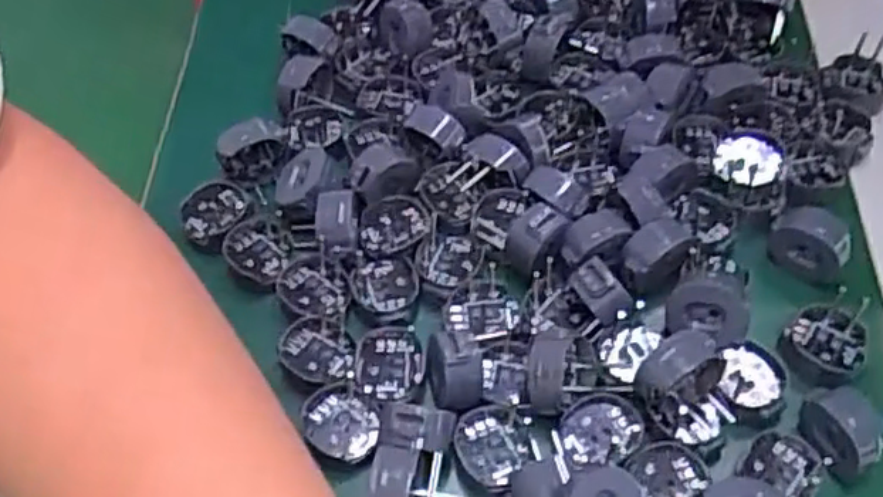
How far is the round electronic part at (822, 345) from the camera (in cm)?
33.2
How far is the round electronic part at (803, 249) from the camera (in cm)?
35.4
